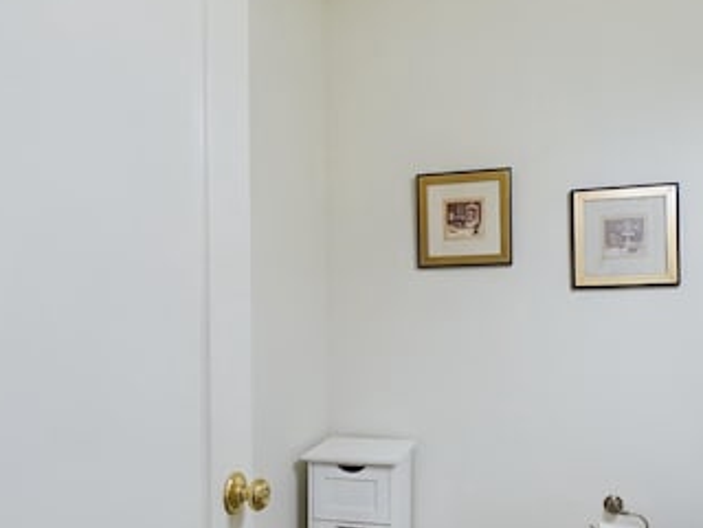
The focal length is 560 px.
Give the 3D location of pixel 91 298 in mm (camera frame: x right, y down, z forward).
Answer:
(-272, 43, 621)

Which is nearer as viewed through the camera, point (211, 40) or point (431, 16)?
point (211, 40)

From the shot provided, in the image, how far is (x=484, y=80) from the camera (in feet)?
6.56

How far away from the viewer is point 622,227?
1.78 meters

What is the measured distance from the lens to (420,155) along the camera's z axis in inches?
79.8

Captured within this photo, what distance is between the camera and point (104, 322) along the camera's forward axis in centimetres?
63

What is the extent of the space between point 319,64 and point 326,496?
1465 mm

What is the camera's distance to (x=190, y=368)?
77cm

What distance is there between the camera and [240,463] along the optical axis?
869 millimetres

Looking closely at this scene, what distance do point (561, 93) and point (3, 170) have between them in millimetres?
1754

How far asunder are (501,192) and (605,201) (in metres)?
0.33

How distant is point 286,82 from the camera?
186 centimetres

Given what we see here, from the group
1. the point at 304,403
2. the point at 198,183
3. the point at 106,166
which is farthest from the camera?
the point at 304,403

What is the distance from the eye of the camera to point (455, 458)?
184cm

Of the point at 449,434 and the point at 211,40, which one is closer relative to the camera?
the point at 211,40

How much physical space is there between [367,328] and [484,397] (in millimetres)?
472

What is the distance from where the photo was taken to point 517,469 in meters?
1.77

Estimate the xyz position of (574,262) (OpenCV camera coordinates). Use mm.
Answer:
(732, 8, 1806)

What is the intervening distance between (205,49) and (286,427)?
112 centimetres

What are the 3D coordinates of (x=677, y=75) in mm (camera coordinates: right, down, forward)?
(1025, -567, 1804)

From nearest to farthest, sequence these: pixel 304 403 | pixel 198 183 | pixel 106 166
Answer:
pixel 106 166 → pixel 198 183 → pixel 304 403

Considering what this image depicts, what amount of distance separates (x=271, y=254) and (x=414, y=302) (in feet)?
1.81
